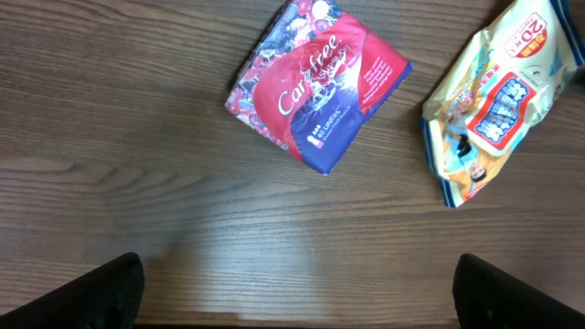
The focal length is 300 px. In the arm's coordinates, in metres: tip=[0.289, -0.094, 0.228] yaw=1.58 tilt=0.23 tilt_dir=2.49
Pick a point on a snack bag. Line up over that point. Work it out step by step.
Snack bag: pixel (496, 94)
Spot straight below the gripper: (261, 137)
Offset right in the image ≈ 0.242 m
Offset up in the image ≈ 0.049 m
Image right, in the arm's axes = (cos(yaw), sin(yaw)) = (cos(1.58), sin(1.58)) = (-0.009, 1.000)
Image up, in the arm's axes = (-sin(yaw), cos(yaw)) = (-1.000, -0.009)
Move = offset right * image right + offset up * image up = 0.242 * (-0.009, 1.000) + 0.049 * (-1.000, -0.009) = (-0.051, 0.242) m
Goal = tip + move = (0.289, -0.094) + (-0.051, 0.242) = (0.238, 0.148) m
Distance to move = sqrt((-0.051)^2 + 0.242^2) = 0.247 m
Lined up before the move (within 0.02 m)? 0.247 >= 0.02, so no
